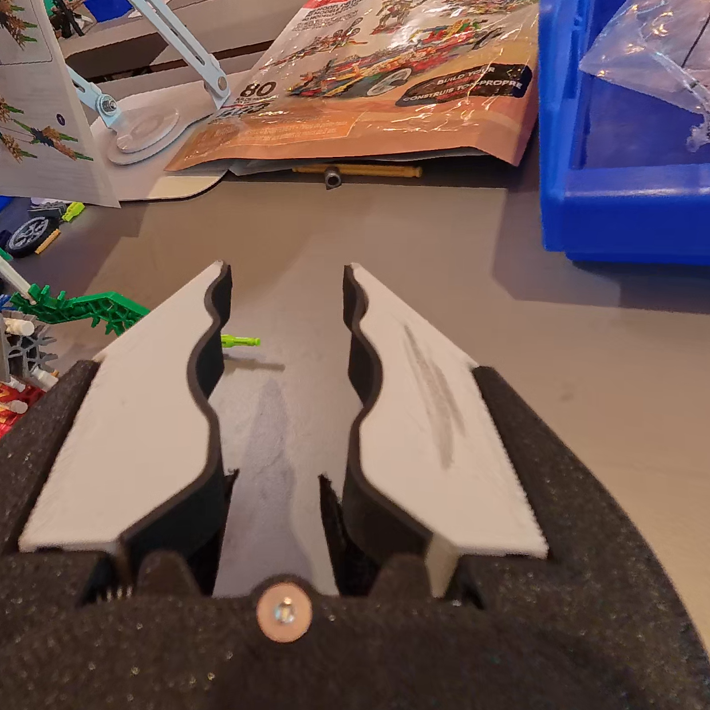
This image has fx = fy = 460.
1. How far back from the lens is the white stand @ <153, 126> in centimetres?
36.7
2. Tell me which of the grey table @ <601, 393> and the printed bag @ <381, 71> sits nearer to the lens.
grey table
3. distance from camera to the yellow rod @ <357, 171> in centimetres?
26.8
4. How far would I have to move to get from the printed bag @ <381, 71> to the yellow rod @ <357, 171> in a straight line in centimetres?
10.4
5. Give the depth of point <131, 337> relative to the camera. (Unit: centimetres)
9.4
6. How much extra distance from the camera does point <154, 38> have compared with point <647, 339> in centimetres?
35.9
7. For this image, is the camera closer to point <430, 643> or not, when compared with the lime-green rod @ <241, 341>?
Yes
